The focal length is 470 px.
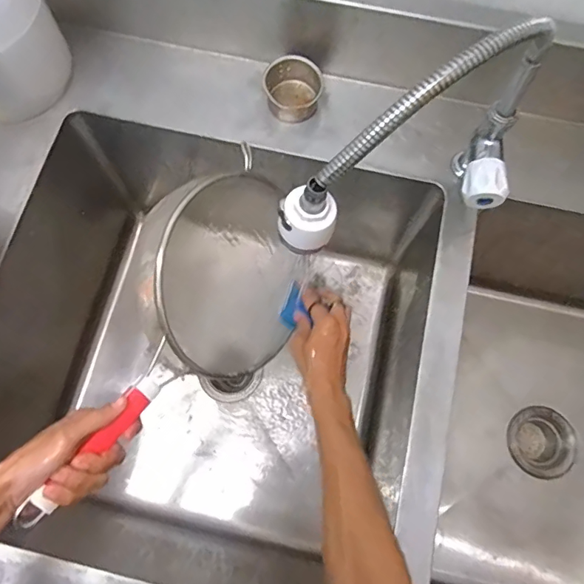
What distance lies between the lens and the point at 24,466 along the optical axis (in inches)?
14.77

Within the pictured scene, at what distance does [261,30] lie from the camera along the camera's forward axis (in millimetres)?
657

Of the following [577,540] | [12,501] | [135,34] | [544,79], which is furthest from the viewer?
[577,540]

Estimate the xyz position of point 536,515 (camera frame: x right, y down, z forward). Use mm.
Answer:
(420, 384, 808)

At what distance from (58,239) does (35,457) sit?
34.3 centimetres

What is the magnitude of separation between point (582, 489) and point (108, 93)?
3.165 feet

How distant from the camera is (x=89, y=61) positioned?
0.64 m

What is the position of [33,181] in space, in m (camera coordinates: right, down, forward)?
(-0.324, -0.139, 0.591)

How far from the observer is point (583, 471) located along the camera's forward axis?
0.80 meters

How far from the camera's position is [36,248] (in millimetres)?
610

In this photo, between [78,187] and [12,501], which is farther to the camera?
[78,187]

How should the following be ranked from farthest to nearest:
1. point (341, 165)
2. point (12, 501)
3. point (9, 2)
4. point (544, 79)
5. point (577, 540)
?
point (577, 540), point (544, 79), point (9, 2), point (12, 501), point (341, 165)

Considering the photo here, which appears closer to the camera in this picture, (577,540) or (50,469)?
(50,469)

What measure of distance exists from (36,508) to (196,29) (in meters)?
0.59

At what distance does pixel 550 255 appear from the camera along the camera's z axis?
785 millimetres

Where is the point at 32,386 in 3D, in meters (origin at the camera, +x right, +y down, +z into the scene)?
(-0.370, 0.134, 0.670)

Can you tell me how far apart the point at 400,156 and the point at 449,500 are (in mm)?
585

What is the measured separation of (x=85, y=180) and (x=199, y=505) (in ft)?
1.74

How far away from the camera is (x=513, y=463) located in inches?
30.95

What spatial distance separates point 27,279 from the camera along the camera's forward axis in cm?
61.8

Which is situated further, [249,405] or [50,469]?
[249,405]

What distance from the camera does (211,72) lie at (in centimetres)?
65.1

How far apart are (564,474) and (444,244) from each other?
0.53 m
